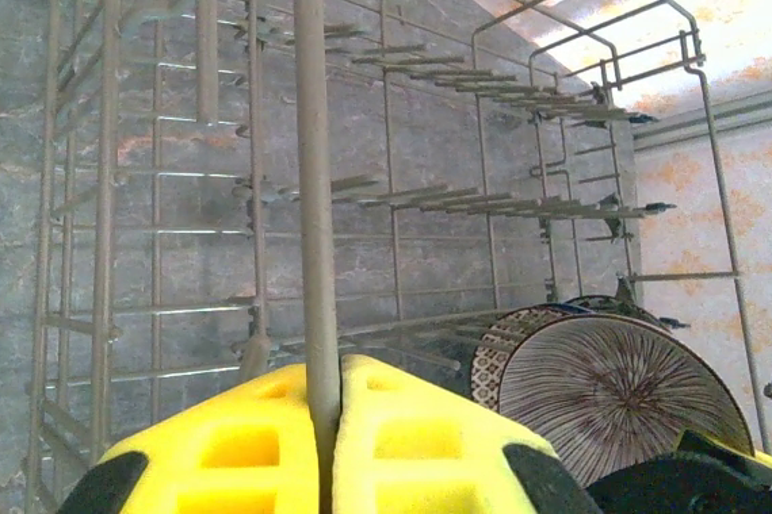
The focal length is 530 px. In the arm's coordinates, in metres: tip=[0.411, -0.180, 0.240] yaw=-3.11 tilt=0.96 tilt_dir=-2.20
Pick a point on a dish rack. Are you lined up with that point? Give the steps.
Dish rack: at (160, 129)
Where the gripper would land, going straight down: (46, 351)
Offset right in the image ~ 0.047 m
Offset up in the image ~ 0.126 m
Image right, in the arm's axes = (cos(yaw), sin(yaw)) = (cos(-3.11), sin(-3.11)) = (-1.000, -0.032)
Image up, in the arm's axes = (-sin(yaw), cos(yaw)) = (0.032, -1.000)
Move = offset right * image right + offset up * image up = 0.047 * (-1.000, -0.032) + 0.126 * (0.032, -1.000) = (-0.043, -0.128) m
Target = tip + move = (0.411, -0.180) + (-0.043, -0.128) = (0.368, -0.308) m
Distance to move = sqrt((-0.043)**2 + (-0.128)**2) = 0.135 m
Lined up (within 0.02 m)? 0.135 >= 0.02, so no
